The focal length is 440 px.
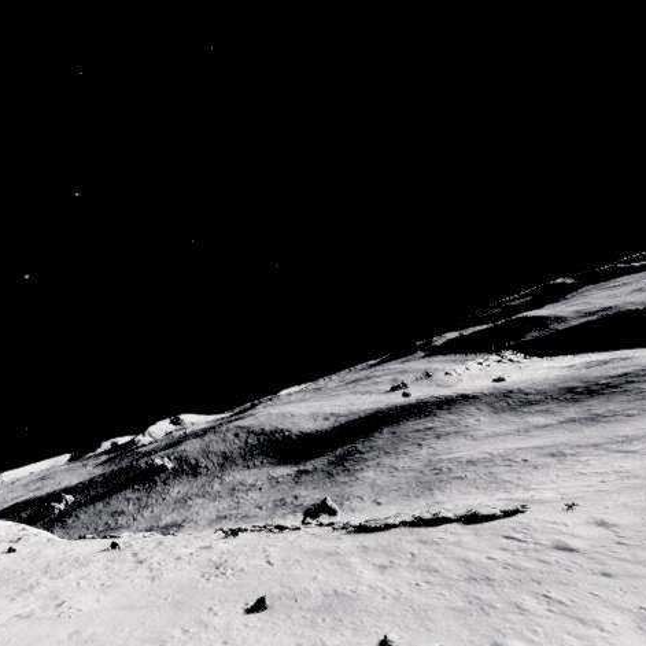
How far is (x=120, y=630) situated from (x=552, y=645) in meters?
11.5

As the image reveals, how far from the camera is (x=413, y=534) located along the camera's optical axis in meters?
19.0

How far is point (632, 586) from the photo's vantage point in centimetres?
1157

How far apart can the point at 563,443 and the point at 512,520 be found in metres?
29.1

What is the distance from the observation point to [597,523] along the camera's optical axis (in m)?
16.6

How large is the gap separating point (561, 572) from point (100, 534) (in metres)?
84.2

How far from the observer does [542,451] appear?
41727 mm

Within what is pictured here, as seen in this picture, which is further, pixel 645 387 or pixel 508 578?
pixel 645 387

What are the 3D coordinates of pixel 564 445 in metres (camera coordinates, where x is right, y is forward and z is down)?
(24.20, 42.44, 12.52)

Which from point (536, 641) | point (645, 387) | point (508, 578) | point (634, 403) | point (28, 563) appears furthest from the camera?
point (645, 387)

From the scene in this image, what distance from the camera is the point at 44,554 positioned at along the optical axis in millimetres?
25314

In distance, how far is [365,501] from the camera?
140ft

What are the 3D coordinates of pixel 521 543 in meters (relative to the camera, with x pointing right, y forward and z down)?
(7.50, 15.75, 8.41)

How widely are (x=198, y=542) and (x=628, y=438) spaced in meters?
37.5

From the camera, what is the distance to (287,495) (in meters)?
63.5

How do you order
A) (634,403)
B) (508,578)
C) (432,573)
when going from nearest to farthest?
(508,578) < (432,573) < (634,403)

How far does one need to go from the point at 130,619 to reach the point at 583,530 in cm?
1631

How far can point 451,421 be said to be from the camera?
71.7 meters

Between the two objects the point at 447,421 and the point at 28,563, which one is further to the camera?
the point at 447,421

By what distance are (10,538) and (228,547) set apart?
80.9ft

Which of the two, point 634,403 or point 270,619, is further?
point 634,403

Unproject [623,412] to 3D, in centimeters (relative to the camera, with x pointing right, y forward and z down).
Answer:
(3689, 5209, 1132)

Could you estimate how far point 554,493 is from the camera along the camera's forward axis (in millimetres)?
27608
